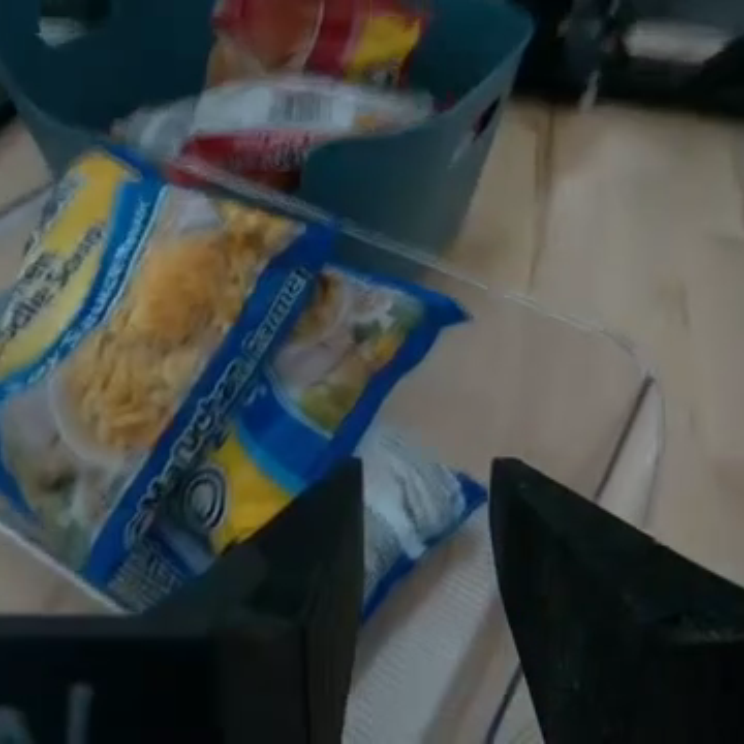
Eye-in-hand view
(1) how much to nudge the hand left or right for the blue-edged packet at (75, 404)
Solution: left: 4.0in
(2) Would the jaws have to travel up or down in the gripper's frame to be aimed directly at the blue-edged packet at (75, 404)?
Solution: down
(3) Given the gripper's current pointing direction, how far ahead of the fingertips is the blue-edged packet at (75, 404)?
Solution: about 3.6in
